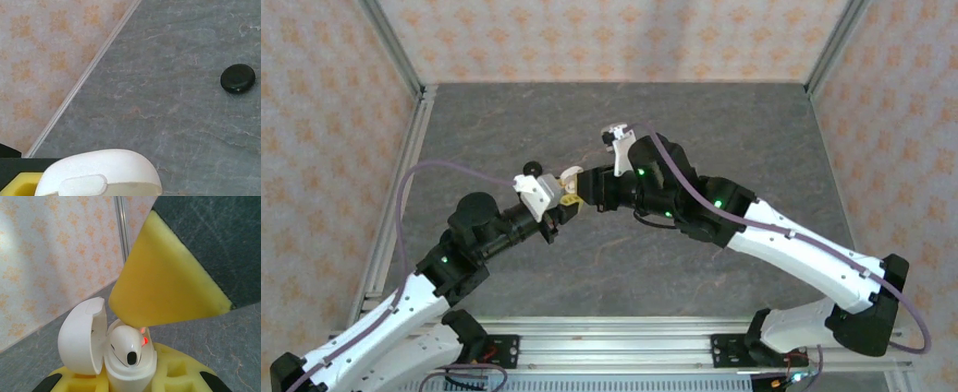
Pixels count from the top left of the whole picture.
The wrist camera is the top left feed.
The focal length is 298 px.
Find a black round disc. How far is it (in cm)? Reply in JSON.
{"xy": [237, 78], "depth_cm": 44.4}
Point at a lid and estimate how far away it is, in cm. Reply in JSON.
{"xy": [99, 178], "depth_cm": 9.4}
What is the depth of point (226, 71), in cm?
46.1
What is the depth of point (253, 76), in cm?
43.4
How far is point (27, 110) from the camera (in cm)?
70.9
